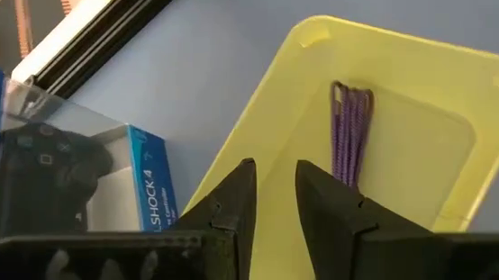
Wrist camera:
(1) How far off are the gripper fingertips from the shallow yellow bin at x=450, y=149? Roughly is fine.
Solution: around 117 mm
